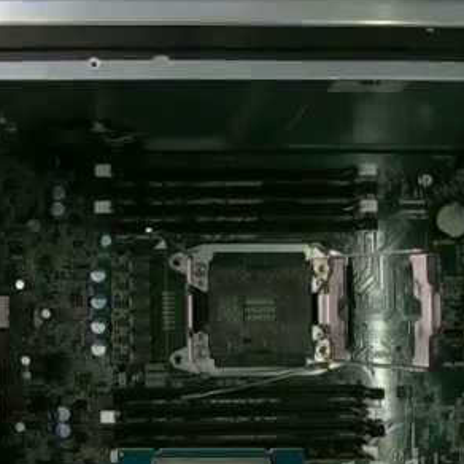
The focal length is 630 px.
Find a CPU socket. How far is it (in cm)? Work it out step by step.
Location: (264, 302)
Endpoints: (188, 310), (347, 310)
Apparent span = 347 - 188 = 159 px
Actual span: about 9.2 cm
Depth = focal length * actual span / apparent span = 630 * 9.2 / 159 = 36.5 cm
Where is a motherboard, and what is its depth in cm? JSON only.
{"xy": [162, 297], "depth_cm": 36.3}
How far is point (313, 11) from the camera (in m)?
0.388
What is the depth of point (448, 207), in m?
0.364
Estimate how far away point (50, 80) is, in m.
0.217
